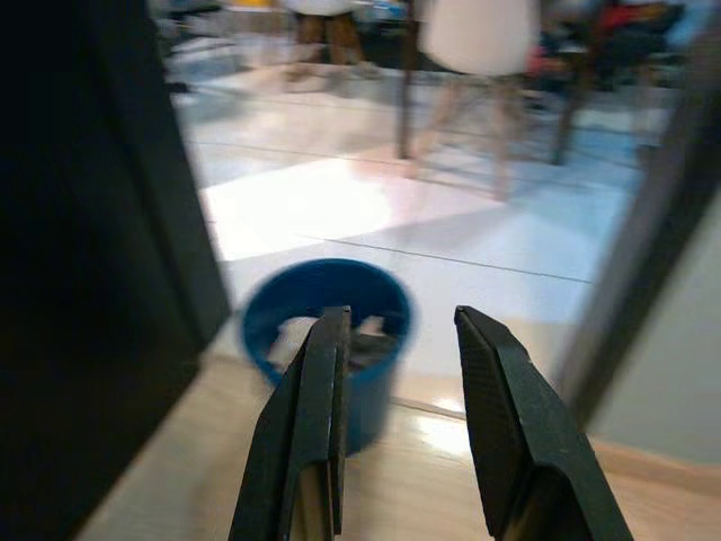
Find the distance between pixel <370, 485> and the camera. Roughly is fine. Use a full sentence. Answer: The camera sees pixel <370, 485> at a depth of 797 mm.
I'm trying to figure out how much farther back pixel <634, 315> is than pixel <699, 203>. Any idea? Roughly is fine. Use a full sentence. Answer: The distance from the camera to pixel <634, 315> exceeds that to pixel <699, 203> by 121 mm.
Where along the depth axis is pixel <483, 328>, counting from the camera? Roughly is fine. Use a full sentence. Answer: Seen from the camera, pixel <483, 328> lies at a depth of 95 mm.
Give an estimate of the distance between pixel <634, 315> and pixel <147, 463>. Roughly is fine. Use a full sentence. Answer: In the real scene, pixel <634, 315> and pixel <147, 463> are separated by 842 mm, point to point.
